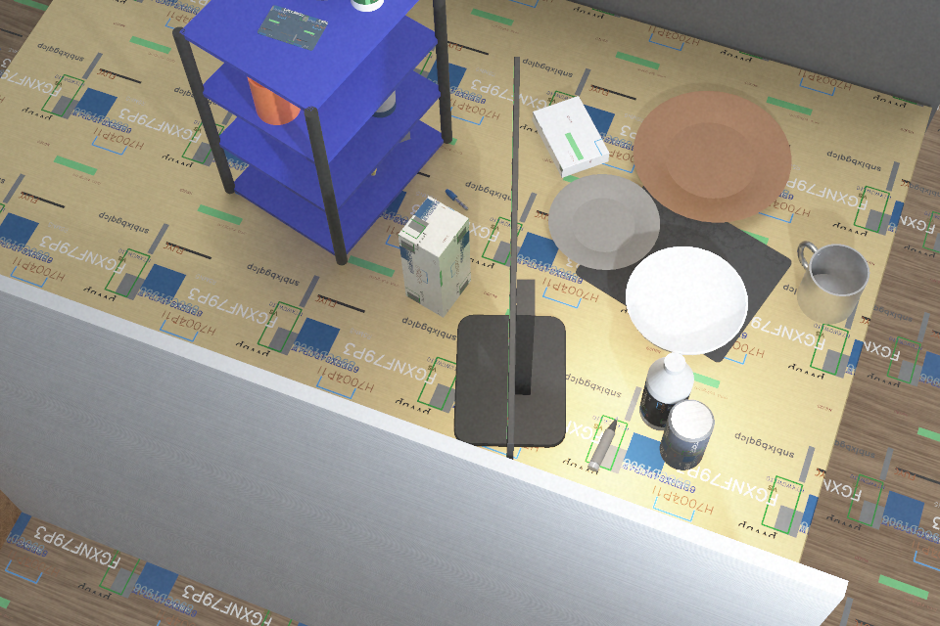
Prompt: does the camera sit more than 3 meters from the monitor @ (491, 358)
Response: No

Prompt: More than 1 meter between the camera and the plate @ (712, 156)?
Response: Yes

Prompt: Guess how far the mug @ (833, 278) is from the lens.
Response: 2.15 meters

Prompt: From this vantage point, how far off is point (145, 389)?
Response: 1.82 meters

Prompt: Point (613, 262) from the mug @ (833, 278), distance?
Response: 0.35 meters

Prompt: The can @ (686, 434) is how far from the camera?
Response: 1.91 meters

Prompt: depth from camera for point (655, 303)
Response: 2.13 meters

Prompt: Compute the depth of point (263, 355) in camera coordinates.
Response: 2.11 meters

